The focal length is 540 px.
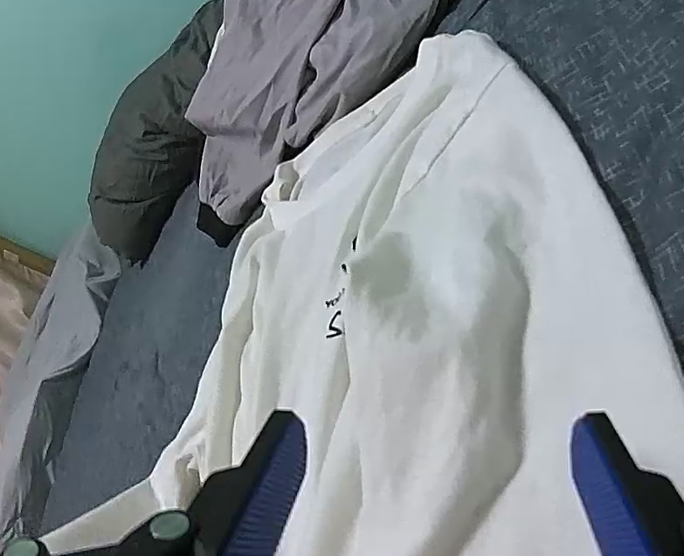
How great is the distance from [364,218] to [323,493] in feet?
0.537

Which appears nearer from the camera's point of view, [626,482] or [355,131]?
[626,482]

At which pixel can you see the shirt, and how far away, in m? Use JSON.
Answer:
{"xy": [440, 350], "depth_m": 0.221}

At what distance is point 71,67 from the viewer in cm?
131.8

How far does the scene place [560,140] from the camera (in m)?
0.236

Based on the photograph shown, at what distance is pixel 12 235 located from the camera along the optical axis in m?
1.917

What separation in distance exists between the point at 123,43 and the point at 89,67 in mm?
149

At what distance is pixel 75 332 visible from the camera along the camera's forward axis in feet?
4.272

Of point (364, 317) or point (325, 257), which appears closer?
point (364, 317)

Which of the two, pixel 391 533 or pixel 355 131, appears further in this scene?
pixel 355 131

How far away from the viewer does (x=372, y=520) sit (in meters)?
0.207

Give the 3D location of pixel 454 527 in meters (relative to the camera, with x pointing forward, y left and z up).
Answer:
(0.181, -0.039, -0.093)

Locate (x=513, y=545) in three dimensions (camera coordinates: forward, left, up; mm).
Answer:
(164, -57, -94)

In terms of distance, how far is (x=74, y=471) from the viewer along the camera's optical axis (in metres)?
0.871

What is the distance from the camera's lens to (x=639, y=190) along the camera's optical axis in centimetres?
19.4

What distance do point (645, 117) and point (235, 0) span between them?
1.776 feet

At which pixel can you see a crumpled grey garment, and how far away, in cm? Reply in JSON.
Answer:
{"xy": [328, 19], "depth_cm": 52.2}

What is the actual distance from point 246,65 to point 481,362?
1.622 ft

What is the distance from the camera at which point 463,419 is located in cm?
19.6
